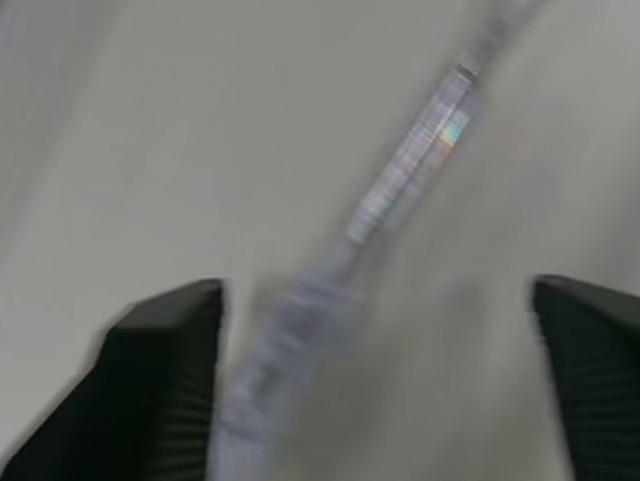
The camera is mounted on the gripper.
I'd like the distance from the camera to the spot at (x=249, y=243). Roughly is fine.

Looks like 11 centimetres.

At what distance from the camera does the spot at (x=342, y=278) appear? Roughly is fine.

About 11 centimetres from the camera.

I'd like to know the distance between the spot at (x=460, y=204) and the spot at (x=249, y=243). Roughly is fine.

Roughly 3 centimetres in a straight line.

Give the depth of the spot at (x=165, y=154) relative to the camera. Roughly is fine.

The depth is 11 centimetres.

